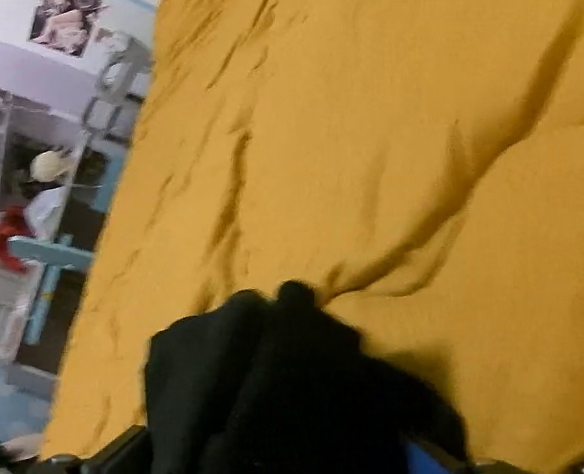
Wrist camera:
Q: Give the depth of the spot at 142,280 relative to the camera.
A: The spot at 142,280 sits about 59.8 cm away.
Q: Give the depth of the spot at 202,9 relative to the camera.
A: The spot at 202,9 sits about 128.3 cm away.
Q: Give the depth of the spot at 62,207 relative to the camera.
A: The spot at 62,207 sits about 220.3 cm away.
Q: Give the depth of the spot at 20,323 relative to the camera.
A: The spot at 20,323 sits about 224.6 cm away.
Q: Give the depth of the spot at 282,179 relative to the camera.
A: The spot at 282,179 sits about 30.9 cm away.
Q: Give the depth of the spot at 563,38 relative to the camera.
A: The spot at 563,38 sits about 13.0 cm away.
